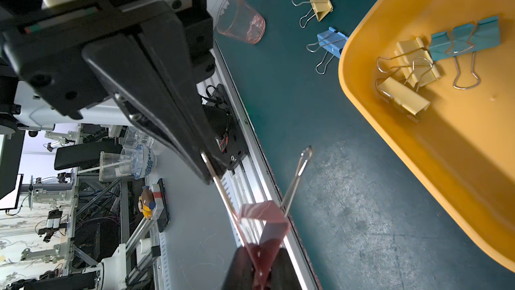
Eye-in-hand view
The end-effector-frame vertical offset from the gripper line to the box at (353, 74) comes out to one inch up.
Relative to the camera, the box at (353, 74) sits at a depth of ten inches.
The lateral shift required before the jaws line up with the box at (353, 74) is four inches right.
